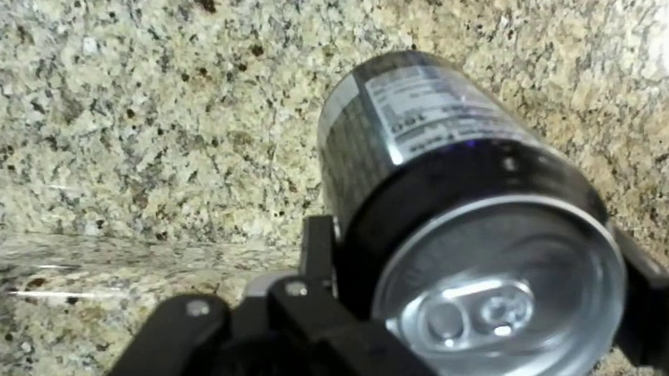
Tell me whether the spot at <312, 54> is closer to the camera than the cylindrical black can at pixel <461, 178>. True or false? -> false
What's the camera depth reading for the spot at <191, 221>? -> 41.4 centimetres
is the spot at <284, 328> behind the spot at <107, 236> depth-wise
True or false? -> false
